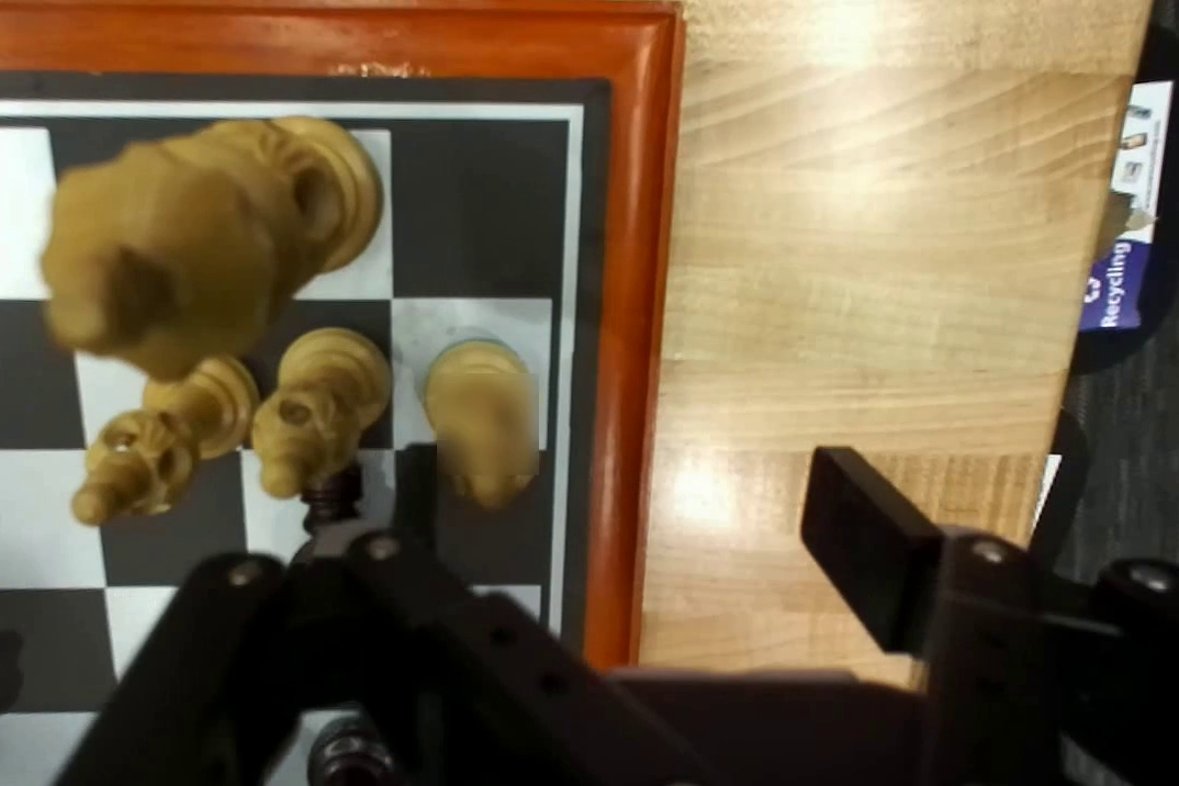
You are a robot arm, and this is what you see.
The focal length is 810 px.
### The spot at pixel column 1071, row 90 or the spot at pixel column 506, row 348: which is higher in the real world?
The spot at pixel column 506, row 348.

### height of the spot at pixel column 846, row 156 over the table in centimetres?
Around 0.0 cm.

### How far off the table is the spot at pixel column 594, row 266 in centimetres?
Around 2.0 cm.

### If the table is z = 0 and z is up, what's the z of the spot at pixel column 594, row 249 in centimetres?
Around 2.0 cm.

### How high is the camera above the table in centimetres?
Around 22.2 cm.

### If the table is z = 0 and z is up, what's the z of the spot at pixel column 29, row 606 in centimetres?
Around 2.0 cm.

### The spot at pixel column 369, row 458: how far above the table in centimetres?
Around 2.1 cm.

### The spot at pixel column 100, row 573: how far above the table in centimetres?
Around 2.0 cm.

